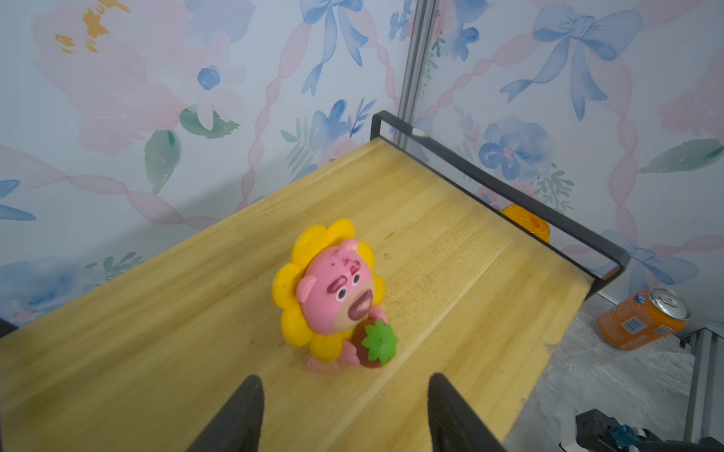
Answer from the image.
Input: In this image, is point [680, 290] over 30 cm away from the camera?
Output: yep
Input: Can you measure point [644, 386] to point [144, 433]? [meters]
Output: Close to 0.705 m.
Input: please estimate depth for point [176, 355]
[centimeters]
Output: Its depth is about 14.0 cm.
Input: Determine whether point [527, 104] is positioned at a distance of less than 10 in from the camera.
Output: nope
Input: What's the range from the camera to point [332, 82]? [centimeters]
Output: It's about 54.7 cm away.
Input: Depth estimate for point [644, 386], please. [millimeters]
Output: About 500 mm from the camera.
